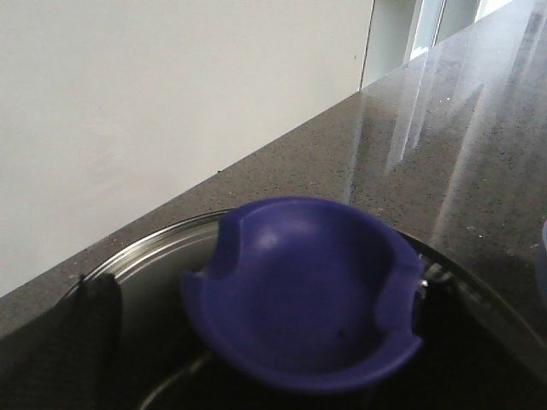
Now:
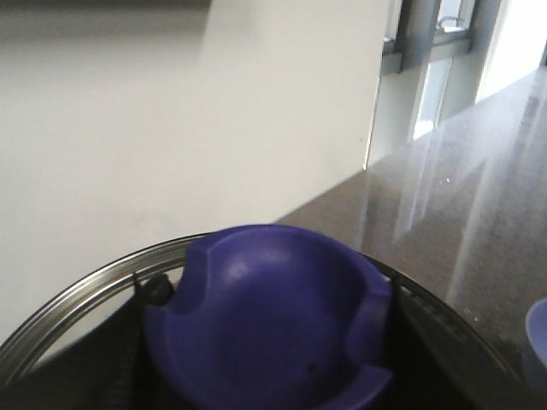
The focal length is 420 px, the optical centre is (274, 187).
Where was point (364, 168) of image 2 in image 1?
[358, 90]
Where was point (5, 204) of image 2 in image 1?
out of view
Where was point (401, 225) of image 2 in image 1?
[398, 145]
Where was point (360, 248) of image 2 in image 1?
[355, 172]
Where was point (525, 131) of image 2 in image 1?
[527, 47]
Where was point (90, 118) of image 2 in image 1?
[28, 12]
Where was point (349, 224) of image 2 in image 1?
[343, 146]
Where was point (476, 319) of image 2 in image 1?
[481, 236]
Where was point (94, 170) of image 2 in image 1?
[42, 79]
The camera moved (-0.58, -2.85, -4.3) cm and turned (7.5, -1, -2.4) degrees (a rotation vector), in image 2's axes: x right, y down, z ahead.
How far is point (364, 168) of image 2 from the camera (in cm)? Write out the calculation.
In image 1: (358, 90)
Lens distortion: small
With the camera's turn undone = (358, 90) rotated by (-7.5, 1, 2.4) degrees = (367, 150)
Parallax in y = 150 - 168 = -18 px
Pixels from centre = 150 - 187 = -37 px
Depth = (focal length * move down - pixels from centre * move ahead) / parallax = (420 * (-2.85) - (-37) * (-4.3)) / (-18) = (-1197 - 159.1) / (-18) = -1356.1 / (-18) = 75.3 cm
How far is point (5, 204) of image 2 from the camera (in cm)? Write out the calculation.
In image 1: out of view, so can't triangulate
Estimated depth: about 31.0 cm
